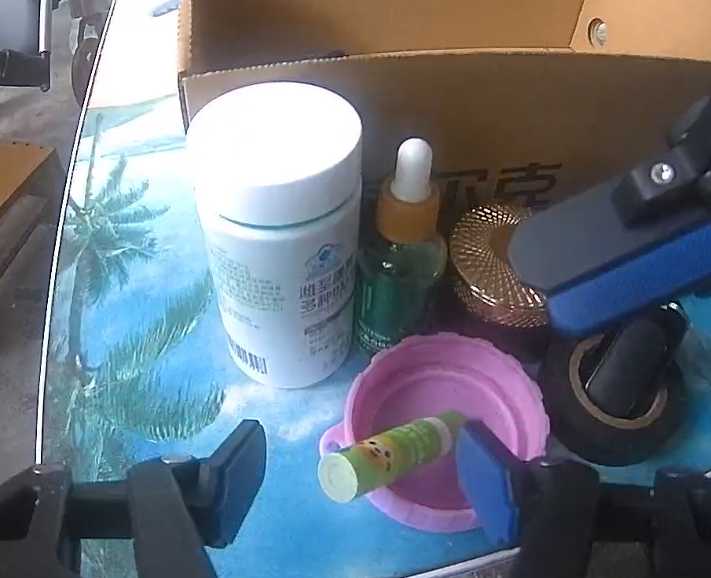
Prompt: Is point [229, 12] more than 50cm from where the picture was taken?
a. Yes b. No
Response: b.

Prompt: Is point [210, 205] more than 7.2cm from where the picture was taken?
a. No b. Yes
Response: b.

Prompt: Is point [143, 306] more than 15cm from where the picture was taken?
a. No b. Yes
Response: b.

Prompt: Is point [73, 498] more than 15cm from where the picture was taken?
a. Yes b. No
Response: b.

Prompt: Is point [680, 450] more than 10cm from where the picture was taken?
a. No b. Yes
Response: b.

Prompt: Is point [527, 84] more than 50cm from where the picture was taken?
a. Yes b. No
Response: b.

